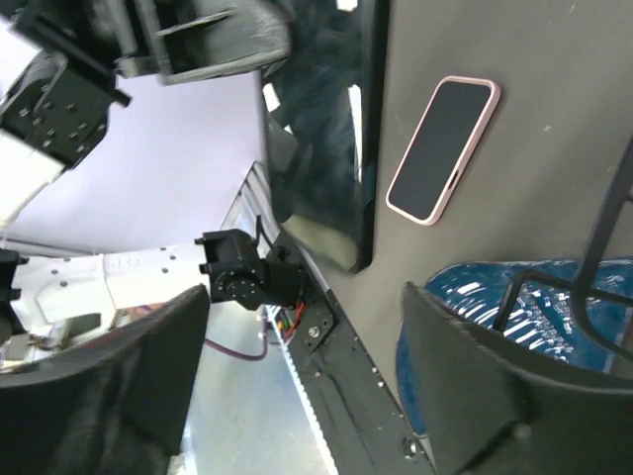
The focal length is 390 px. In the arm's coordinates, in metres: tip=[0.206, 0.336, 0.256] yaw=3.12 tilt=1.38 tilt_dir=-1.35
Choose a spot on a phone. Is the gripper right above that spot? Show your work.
Phone: pixel (462, 103)
Where the gripper would land: (554, 345)
Offset right in the image ≈ -0.027 m
Offset up in the image ≈ 0.238 m
Image right, in the arm's axes = (cos(yaw), sin(yaw)) = (cos(3.12), sin(3.12)) = (-1.000, 0.022)
Image up, in the arm's axes = (-sin(yaw), cos(yaw)) = (-0.022, -1.000)
Move = offset right × image right + offset up × image up = -0.027 × (-1.000, 0.022) + 0.238 × (-0.022, -1.000) = (0.022, -0.239) m
Target = tip + move = (0.206, 0.336) + (0.022, -0.239) = (0.228, 0.097) m
Length of the move = √(0.022² + (-0.239)²) = 0.240 m
Lined up (within 0.02 m)? 0.240 ≥ 0.02, so no
